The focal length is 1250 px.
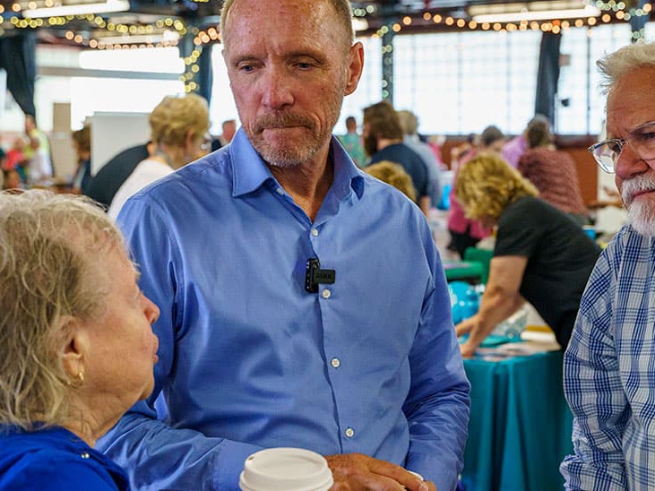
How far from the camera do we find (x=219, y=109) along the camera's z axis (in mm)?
21437

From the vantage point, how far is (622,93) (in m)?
1.65

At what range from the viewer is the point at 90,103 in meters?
22.1

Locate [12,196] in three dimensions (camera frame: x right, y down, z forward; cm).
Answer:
(-31, -5, 124)

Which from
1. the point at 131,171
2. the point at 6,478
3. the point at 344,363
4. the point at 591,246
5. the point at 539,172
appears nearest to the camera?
the point at 6,478

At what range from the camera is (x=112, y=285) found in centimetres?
122

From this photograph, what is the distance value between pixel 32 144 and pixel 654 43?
1440 cm

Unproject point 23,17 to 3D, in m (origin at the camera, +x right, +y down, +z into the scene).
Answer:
(-4.20, -3.17, 17.70)

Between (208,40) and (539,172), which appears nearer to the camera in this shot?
(539,172)

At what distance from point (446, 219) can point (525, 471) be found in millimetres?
4740

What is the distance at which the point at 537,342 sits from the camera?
13.0ft

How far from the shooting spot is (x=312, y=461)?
1267mm

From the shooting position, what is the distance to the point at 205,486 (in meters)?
1.47

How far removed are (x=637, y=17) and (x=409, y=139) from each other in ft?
26.4

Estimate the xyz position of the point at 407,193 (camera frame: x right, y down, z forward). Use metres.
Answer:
(0.31, -0.20, 4.86)

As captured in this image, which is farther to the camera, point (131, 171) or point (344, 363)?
point (131, 171)

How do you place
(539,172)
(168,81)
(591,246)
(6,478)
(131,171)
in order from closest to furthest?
(6,478) → (591,246) → (131,171) → (539,172) → (168,81)

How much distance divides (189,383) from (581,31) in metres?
20.5

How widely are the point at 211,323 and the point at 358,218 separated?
0.26 m

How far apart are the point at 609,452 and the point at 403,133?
5.72 m

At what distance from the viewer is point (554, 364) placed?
3.83 meters

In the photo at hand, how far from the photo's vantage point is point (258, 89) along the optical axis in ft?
5.06

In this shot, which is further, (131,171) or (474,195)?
(131,171)
